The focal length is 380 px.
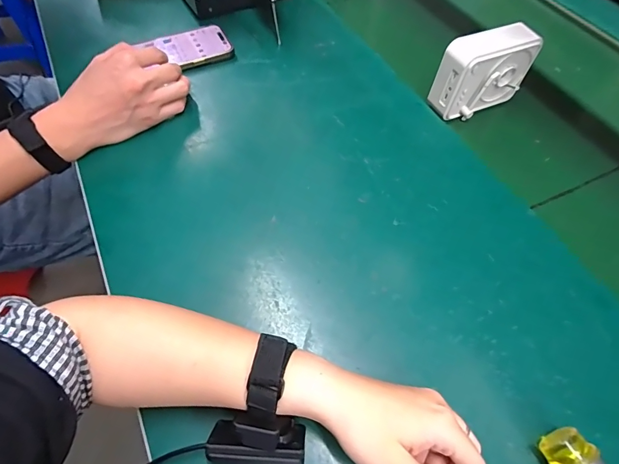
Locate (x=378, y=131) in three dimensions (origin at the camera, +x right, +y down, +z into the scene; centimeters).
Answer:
(8.9, -13.0, 49.2)

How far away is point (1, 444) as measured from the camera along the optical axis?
7.18 inches

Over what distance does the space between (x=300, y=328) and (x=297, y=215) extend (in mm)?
128

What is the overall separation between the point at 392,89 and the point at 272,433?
46.6cm

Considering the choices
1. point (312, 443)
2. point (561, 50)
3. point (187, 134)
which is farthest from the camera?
point (561, 50)

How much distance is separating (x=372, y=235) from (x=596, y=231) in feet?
0.867

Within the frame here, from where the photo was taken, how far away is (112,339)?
0.274m

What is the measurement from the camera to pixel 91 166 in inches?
17.85

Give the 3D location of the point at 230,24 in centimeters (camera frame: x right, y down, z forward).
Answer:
(-12.7, -33.7, 61.8)

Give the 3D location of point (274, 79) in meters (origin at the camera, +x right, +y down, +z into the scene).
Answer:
(-0.050, -0.219, 0.546)

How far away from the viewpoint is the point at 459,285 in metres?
0.376

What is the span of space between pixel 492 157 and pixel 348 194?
0.206 m

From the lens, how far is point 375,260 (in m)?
0.393

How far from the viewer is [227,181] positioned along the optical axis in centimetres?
44.6

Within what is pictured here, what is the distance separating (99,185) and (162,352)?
261 mm

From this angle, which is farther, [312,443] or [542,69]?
[542,69]

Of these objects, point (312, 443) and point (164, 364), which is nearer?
point (164, 364)

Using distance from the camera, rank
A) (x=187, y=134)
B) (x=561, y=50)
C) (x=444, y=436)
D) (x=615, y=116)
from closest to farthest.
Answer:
(x=444, y=436) < (x=187, y=134) < (x=615, y=116) < (x=561, y=50)

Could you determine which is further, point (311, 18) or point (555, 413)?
point (311, 18)

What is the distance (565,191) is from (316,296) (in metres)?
0.338

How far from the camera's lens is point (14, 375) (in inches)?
8.43

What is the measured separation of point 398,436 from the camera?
0.253 m

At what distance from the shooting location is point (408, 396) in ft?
0.883
